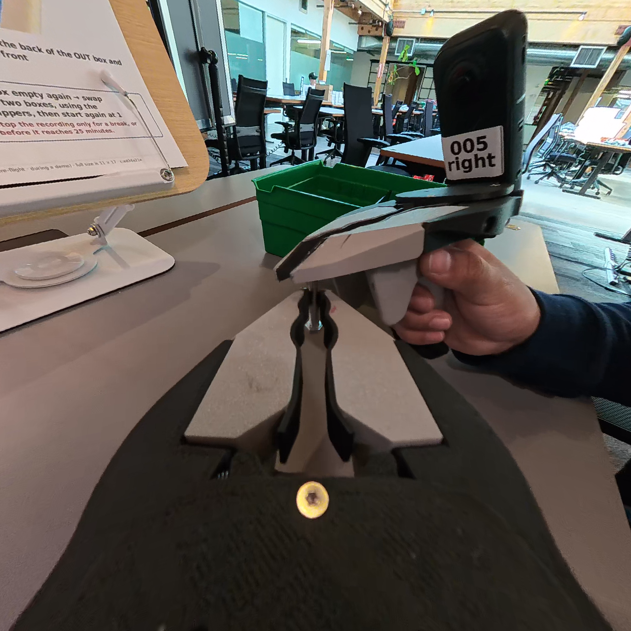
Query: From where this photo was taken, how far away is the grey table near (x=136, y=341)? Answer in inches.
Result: 9.8 inches
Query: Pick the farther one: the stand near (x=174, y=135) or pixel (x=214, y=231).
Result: Pixel (x=214, y=231)
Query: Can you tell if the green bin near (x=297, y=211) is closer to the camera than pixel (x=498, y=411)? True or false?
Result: False
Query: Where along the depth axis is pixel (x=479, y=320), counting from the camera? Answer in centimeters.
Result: 19.4 centimeters
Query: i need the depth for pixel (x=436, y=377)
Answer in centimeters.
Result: 8.1 centimeters
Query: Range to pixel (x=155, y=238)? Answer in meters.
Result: 0.408 meters
